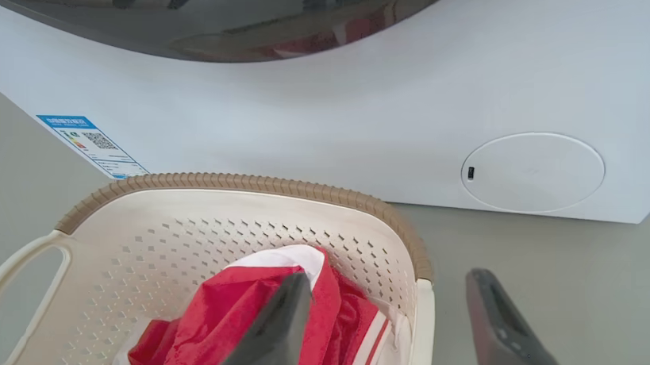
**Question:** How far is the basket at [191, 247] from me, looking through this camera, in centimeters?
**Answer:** It's about 36.8 cm away.

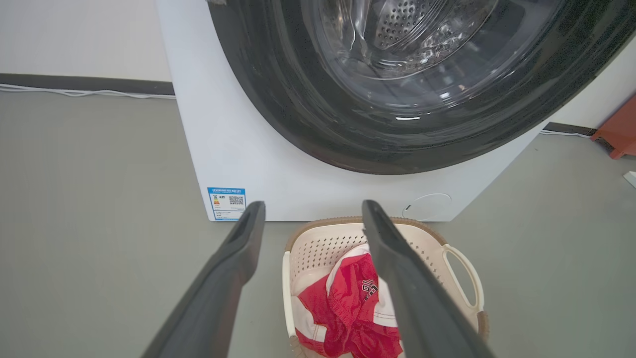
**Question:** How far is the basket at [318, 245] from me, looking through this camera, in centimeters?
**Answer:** It's about 46.8 cm away.

